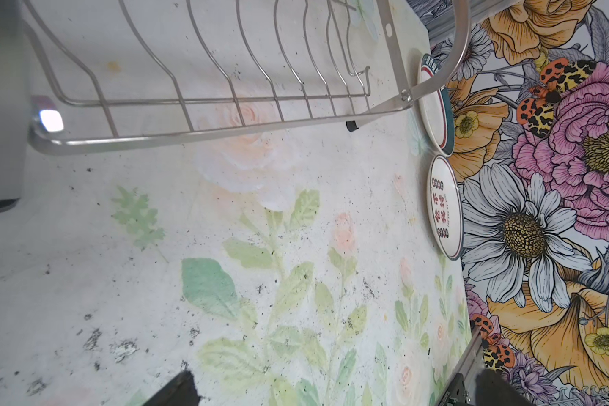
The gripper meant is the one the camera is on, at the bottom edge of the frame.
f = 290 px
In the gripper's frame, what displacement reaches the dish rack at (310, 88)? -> 1.2 in left / 2.9 in up / 10.7 in forward
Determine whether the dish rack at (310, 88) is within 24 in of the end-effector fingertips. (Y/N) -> Y
